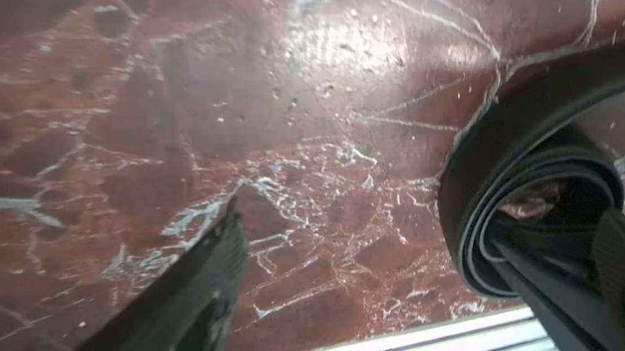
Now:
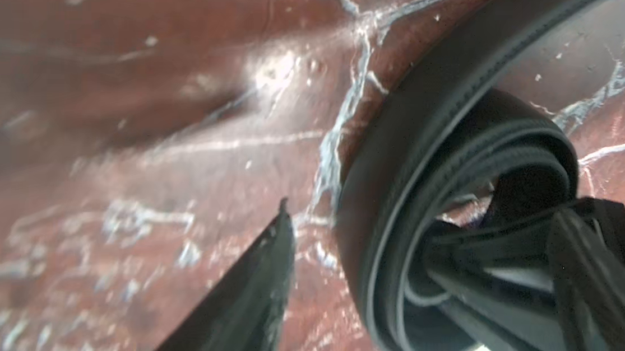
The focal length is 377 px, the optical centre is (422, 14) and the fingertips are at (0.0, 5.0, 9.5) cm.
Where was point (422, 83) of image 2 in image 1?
[529, 112]
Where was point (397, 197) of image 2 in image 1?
[491, 182]
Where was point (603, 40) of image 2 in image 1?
out of view
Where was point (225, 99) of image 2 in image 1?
[412, 96]
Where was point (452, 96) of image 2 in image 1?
[542, 122]
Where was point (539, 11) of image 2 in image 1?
[619, 76]
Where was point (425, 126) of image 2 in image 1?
[519, 139]
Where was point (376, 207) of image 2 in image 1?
[475, 186]
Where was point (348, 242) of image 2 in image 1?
[448, 206]
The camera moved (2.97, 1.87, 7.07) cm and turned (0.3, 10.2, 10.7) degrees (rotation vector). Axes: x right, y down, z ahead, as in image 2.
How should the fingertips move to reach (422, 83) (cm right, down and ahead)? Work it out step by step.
Match in image 1: (529, 112)
Lens distortion: small
Without the rotation = (529, 112) rotated by (-0.3, -10.2, -10.7) degrees = (475, 96)
Shift in x = 475 - 422 = 53 px
Pixels from centre = 475 - 422 = 53 px
Depth = (focal length * move right - pixels from centre * move ahead) / shift = (377 * 2.97 - 53 * 7.07) / 53 = (1119.69 - 374.71) / 53 = 744.98 / 53 = 14.1 cm
Right of the camera ~ 0.0 cm
Down from the camera ~ 2.4 cm
From the fingertips = (right, down, depth) - fingertips = (0.0, 2.4, 14.1) - (0.0, 5.0, 9.5) = (0.0, -2.6, 4.6) cm
Between the fingers? no
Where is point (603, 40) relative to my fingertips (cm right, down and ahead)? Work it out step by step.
Match in image 1: out of view, so can't triangulate
Depth by eye ~ 20.4 cm
Right of the camera = (x - centre x) * depth / focal length = (603 - 422) * 20.4 / 377 = 9.8 cm
Down from the camera = (y - centre y) * depth / focal length = (40 - 14) * 20.4 / 377 = 1.4 cm
From the fingertips = (right, down, depth) - fingertips = (9.8, 1.4, 20.4) - (0.0, 5.0, 9.5) = (9.8, -3.6, 10.9) cm
Between the fingers? no
